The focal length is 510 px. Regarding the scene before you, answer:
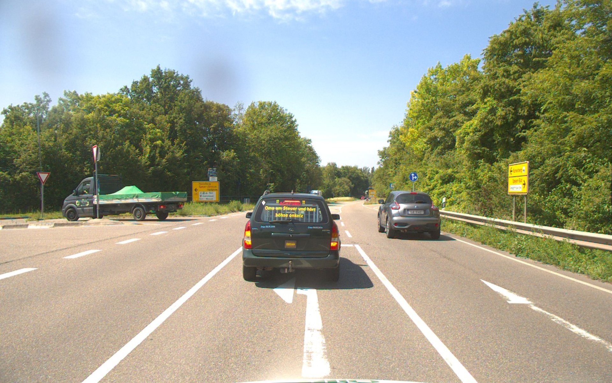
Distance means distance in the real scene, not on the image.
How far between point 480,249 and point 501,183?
7.60 metres

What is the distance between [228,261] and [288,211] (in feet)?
10.4

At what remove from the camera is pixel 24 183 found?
1593 inches

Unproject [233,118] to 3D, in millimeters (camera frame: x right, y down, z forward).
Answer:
(-11573, -9943, 76489)

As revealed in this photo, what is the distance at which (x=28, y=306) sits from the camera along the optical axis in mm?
6602

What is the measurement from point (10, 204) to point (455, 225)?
34.6m

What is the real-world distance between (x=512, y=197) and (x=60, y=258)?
53.5ft

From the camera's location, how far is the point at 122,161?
46.8 meters

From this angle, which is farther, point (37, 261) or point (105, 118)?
point (105, 118)

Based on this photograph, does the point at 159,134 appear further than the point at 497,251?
Yes

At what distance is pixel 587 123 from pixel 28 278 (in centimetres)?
1391

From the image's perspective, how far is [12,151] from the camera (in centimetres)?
4247

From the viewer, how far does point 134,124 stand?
55.1m

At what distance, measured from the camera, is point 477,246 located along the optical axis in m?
15.0

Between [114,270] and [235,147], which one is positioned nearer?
[114,270]

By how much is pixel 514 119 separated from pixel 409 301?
70.8 ft

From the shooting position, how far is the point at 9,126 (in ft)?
148

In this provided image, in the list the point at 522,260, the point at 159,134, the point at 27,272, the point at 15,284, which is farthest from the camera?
the point at 159,134

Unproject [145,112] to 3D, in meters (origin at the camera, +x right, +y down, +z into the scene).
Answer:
(-18.26, -8.02, 56.93)

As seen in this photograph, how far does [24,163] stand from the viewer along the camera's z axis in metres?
40.6

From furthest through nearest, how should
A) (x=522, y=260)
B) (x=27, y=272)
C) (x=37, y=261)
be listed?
(x=522, y=260) > (x=37, y=261) > (x=27, y=272)

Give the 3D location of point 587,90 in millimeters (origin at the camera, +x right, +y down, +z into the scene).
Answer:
(8471, -2846, 15787)

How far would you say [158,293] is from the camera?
24.7 feet
